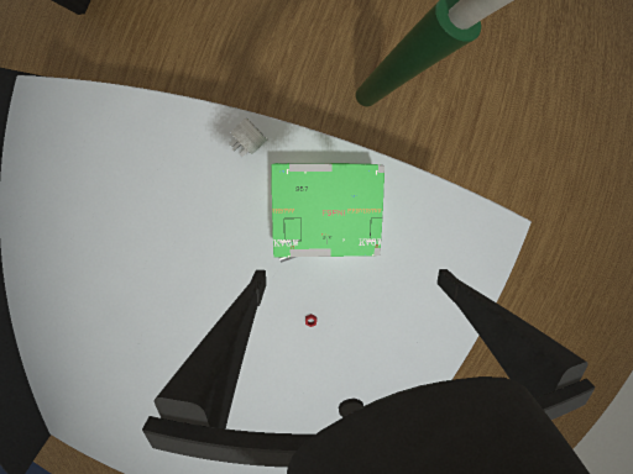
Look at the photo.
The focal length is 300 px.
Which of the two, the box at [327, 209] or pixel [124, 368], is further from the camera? Pixel [124, 368].
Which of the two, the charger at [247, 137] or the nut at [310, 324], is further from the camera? The nut.
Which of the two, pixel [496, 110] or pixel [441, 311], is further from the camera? Pixel [496, 110].
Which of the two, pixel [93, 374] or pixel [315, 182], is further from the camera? Pixel [93, 374].
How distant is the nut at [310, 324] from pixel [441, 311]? About 9.8 in.
